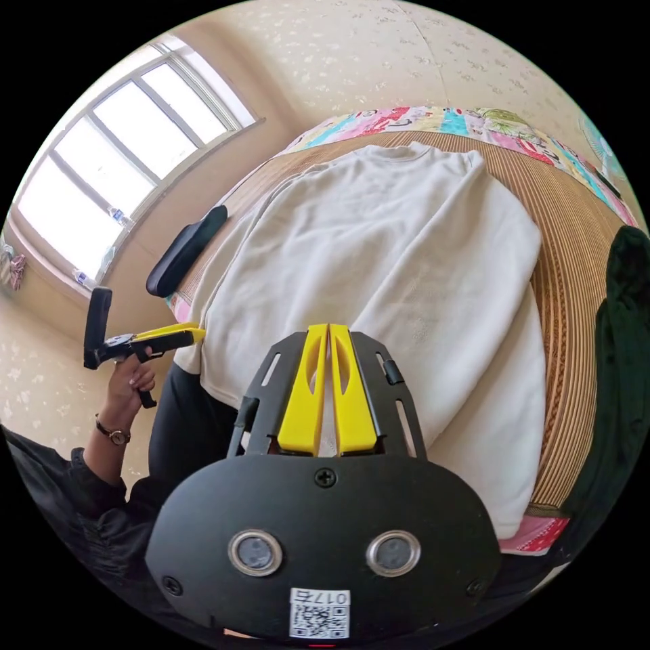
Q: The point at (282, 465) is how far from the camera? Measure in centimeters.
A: 4.6 centimetres
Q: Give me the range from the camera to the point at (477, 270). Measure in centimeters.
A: 17.2 centimetres
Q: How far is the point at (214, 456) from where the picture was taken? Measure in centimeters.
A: 29.3 centimetres
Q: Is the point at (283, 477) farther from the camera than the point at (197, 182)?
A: nope
